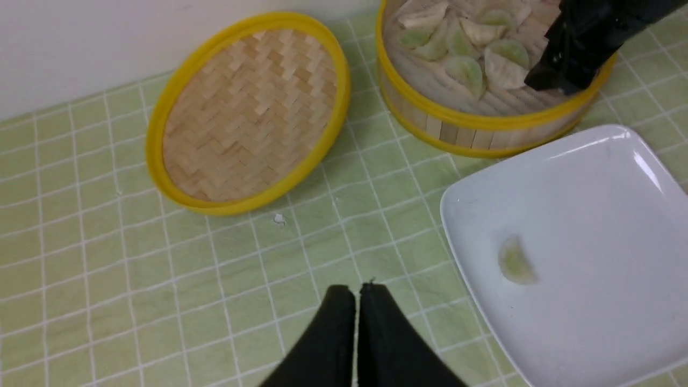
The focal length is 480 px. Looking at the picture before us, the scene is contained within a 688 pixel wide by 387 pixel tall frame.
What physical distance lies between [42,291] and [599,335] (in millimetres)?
572

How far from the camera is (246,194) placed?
0.503m

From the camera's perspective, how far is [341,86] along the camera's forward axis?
0.503m

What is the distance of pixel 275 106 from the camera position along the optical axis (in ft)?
1.858

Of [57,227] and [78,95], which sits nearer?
[57,227]

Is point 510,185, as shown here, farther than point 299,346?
Yes

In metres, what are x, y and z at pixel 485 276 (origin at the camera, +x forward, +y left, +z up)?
(0.485, -0.139, -0.076)

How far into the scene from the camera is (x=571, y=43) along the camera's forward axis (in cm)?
43.7

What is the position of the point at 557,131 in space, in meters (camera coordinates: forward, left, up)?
(0.519, -0.225, 0.073)

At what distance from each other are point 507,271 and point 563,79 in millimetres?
190

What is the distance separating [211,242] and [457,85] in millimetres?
323

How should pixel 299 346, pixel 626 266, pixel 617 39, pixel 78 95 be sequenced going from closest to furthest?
pixel 299 346, pixel 617 39, pixel 626 266, pixel 78 95

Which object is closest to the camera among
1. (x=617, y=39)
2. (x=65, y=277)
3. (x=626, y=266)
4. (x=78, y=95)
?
(x=617, y=39)

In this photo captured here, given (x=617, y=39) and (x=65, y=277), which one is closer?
(x=617, y=39)

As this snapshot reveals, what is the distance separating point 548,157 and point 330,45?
26.7 cm

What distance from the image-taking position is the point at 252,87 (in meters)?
0.590

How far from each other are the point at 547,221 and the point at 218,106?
40.1 cm

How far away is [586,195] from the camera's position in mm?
508

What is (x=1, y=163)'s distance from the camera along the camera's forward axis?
1.995 ft

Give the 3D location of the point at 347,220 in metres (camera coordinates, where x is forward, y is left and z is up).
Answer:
(0.528, -0.002, -0.023)

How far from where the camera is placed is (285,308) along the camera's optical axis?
1.629 feet

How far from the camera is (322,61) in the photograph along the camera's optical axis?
545mm

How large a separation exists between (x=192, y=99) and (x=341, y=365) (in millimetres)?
583
